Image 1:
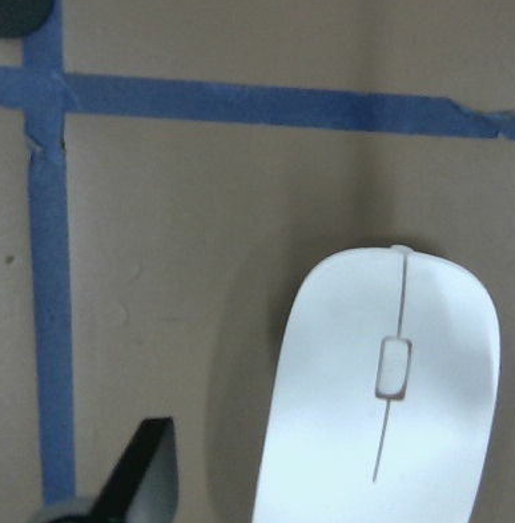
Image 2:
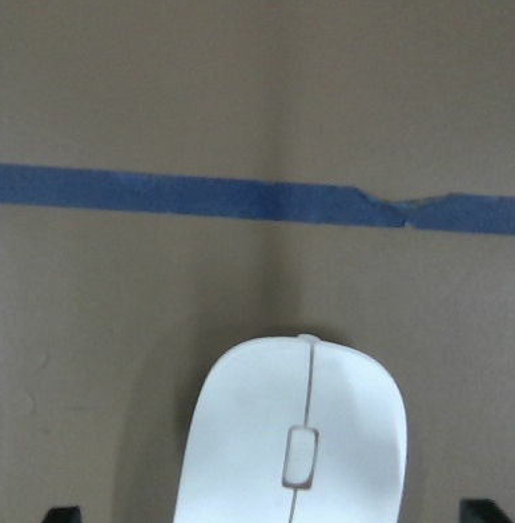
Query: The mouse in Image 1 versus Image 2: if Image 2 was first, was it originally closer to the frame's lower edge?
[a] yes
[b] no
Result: [a]
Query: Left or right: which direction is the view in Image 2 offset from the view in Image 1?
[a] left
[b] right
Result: [b]
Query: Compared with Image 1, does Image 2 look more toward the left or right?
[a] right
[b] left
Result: [a]
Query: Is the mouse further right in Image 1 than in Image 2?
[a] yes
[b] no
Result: [a]
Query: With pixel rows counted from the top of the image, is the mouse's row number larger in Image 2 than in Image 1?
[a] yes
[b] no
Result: [a]
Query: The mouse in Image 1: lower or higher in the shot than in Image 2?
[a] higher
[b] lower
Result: [a]
